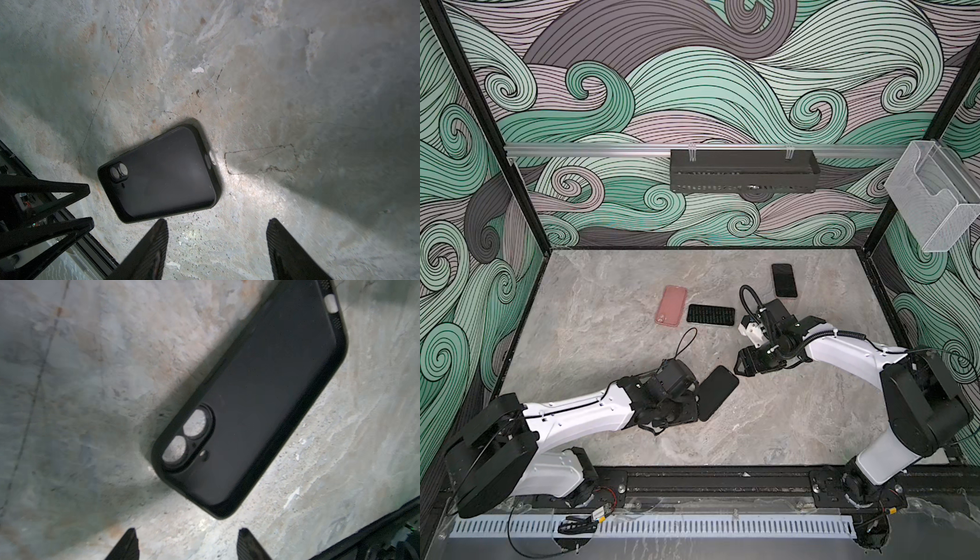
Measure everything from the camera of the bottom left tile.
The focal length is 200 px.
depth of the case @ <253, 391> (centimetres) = 12.2
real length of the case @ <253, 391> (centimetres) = 15.9
